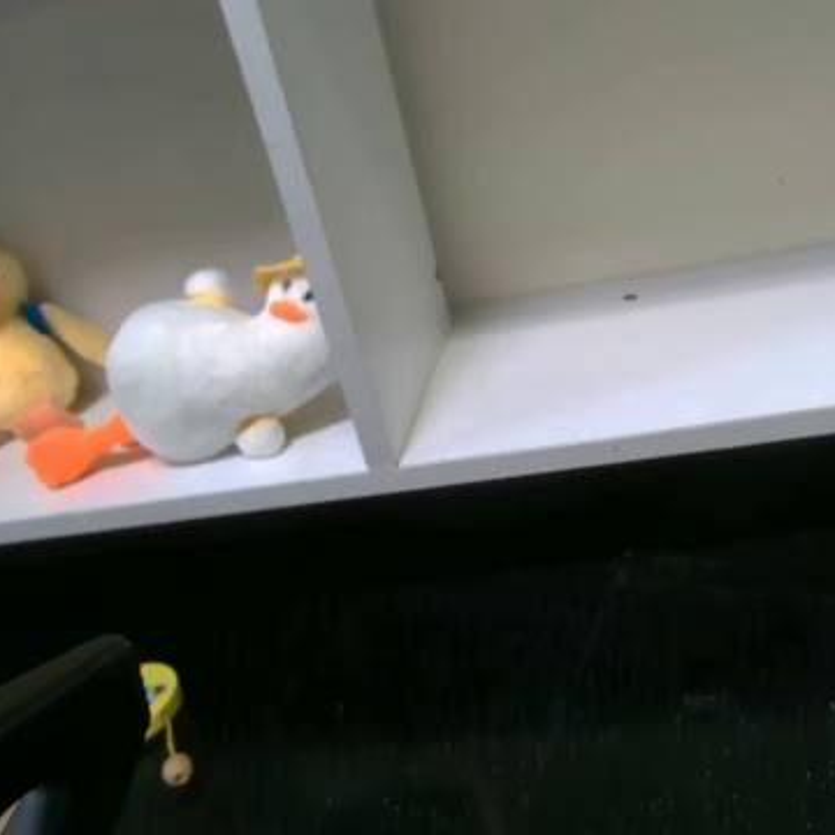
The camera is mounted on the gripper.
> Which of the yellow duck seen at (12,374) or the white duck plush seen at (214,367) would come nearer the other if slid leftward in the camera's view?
the white duck plush
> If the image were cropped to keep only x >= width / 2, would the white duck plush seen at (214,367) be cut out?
yes
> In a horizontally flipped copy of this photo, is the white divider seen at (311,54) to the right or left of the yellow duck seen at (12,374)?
left
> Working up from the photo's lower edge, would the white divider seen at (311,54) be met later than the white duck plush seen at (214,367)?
yes
